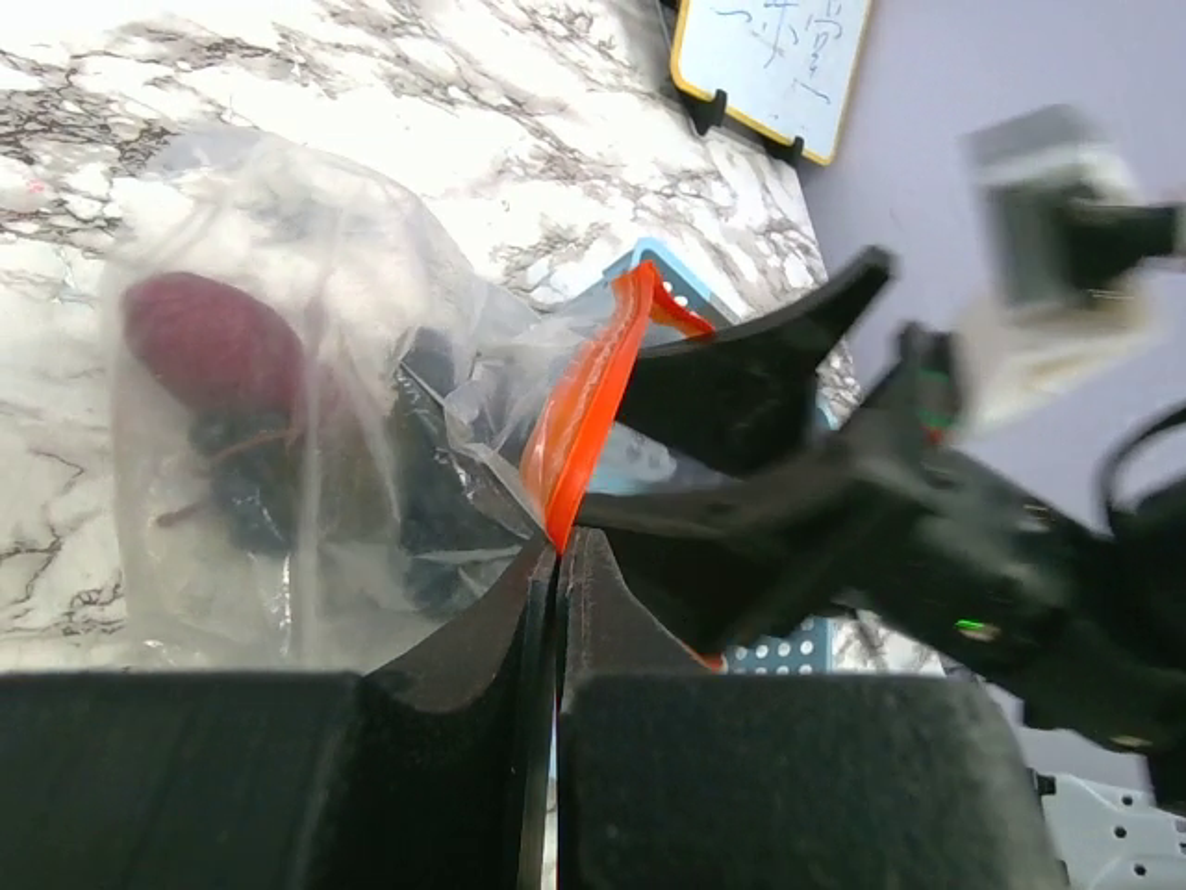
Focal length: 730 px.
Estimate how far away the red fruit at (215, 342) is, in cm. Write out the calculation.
True size ≈ 6.6 cm
Edge pixels: (127, 339), (301, 346)
Size in pixels = √((301 − 127)² + (346 − 339)²) = 174 px
Distance from the camera = focal length × true size / size in pixels = 730 × 6.6 / 174 = 27.7 cm
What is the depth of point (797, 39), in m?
0.72
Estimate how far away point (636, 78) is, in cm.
63.0
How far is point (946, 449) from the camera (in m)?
0.17
